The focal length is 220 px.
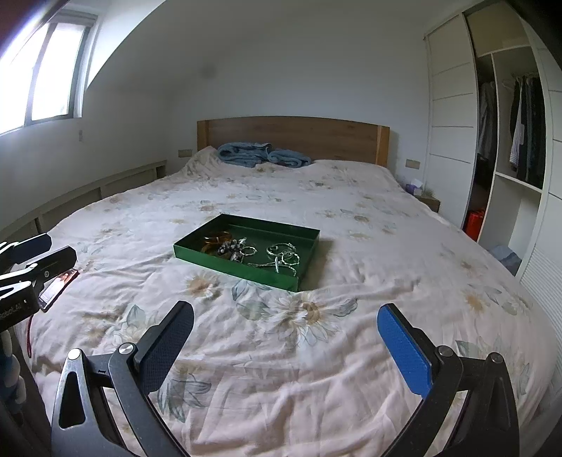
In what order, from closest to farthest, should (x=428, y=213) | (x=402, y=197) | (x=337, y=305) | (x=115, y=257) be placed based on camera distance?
1. (x=337, y=305)
2. (x=115, y=257)
3. (x=428, y=213)
4. (x=402, y=197)

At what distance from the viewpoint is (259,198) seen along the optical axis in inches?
36.55

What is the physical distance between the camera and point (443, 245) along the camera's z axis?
22.32 inches

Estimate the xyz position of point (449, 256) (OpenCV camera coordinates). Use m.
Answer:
(0.476, 0.049, 0.500)

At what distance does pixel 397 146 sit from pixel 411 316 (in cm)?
204.4

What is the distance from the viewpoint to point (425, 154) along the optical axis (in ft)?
5.877

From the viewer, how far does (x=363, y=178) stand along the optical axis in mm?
1447

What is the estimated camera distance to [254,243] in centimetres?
54.5

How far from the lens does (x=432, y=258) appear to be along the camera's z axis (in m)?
0.491

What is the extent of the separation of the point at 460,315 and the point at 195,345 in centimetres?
46.5

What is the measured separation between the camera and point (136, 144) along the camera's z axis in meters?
1.536

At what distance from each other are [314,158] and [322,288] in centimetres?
170.0

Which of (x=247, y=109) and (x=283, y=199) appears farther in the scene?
(x=247, y=109)

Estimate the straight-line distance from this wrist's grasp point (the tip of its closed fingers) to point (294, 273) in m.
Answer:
0.311

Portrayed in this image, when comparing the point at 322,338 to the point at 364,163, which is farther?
the point at 364,163

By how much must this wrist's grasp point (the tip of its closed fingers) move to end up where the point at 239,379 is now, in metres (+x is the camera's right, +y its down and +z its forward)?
(-0.059, 0.135, 0.092)

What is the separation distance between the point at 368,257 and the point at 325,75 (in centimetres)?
196.1

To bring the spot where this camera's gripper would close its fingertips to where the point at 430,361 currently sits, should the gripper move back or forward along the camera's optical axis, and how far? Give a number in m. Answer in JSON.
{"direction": "back", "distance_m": 0.072}

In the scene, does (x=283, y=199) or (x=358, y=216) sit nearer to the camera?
(x=358, y=216)

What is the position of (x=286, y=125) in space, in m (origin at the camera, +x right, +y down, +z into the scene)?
(-0.001, -1.042, 1.786)

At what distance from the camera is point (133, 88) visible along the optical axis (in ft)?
4.003

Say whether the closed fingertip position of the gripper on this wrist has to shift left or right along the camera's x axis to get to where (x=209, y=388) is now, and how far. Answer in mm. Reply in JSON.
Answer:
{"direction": "left", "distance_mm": 95}

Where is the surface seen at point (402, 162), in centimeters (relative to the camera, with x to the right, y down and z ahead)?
(118.1, -78.2, 188.0)

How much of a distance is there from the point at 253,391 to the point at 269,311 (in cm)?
14.3

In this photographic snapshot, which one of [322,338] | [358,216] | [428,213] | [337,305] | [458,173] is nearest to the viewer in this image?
[322,338]

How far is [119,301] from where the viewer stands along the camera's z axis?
12.29 inches

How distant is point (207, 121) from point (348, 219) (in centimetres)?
184.7
